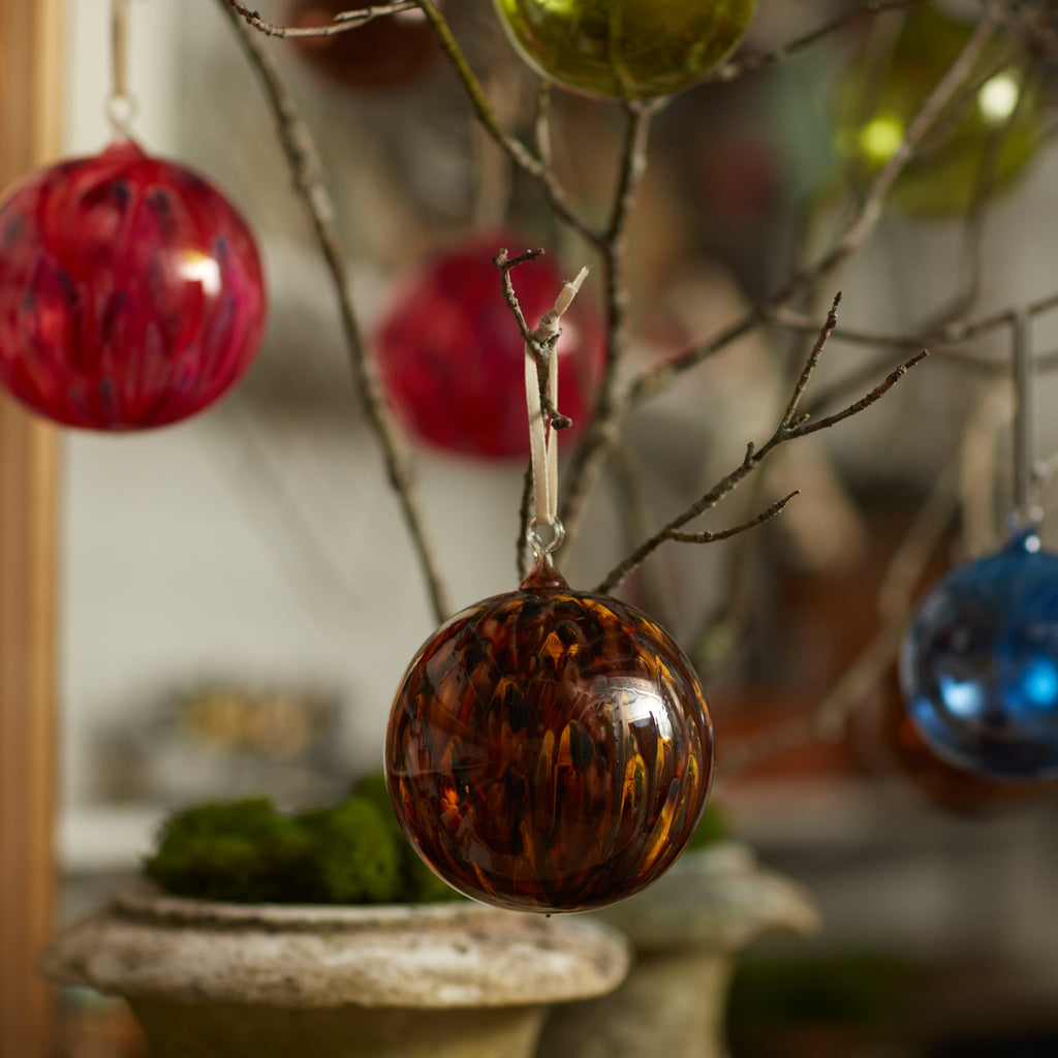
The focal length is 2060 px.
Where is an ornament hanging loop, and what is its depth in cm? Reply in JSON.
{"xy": [543, 425], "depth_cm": 66.0}
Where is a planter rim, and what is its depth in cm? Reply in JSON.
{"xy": [337, 954], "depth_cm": 73.9}
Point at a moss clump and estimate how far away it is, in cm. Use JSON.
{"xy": [292, 852], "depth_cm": 80.2}
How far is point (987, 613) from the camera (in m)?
0.81
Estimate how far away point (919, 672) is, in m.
0.83
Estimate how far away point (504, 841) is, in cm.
63.5
